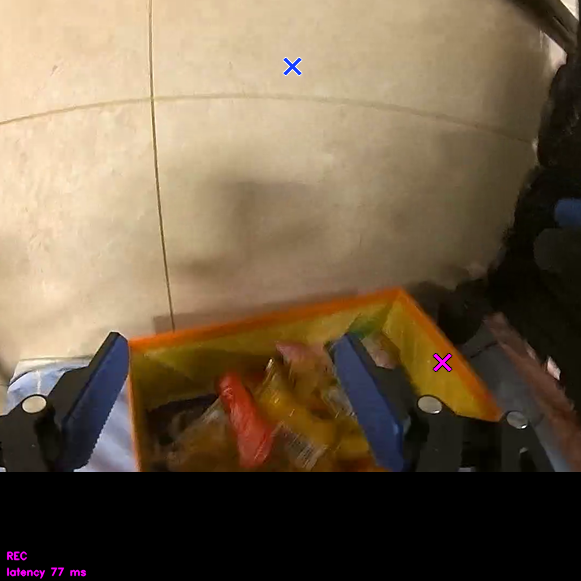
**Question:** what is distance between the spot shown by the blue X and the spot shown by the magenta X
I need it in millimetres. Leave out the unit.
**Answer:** 350

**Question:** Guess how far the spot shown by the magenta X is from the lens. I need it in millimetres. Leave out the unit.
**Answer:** 340

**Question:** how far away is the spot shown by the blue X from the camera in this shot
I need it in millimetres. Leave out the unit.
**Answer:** 283

